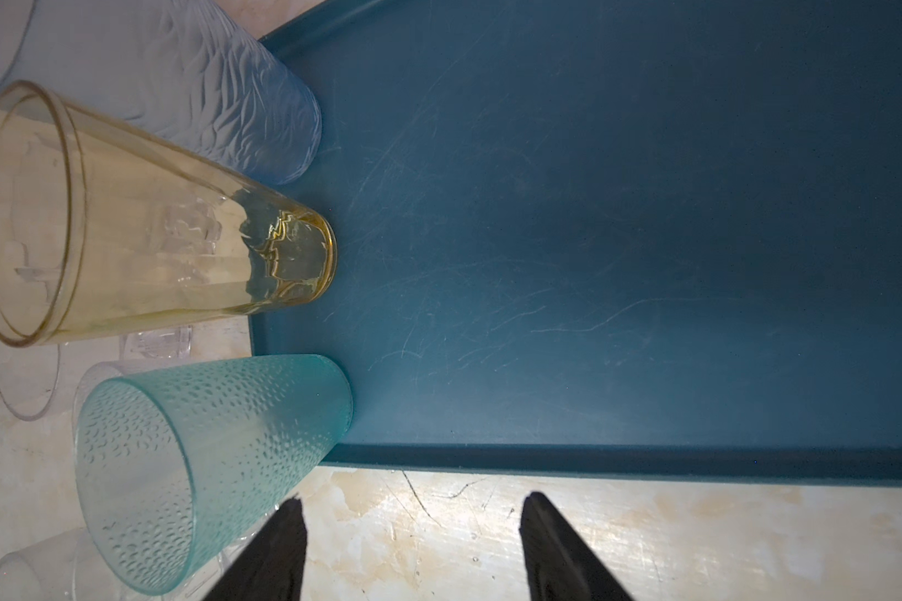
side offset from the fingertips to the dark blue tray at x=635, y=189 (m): 0.10 to the right
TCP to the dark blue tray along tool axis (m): 0.12
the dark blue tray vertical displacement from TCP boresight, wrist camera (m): 0.06 up
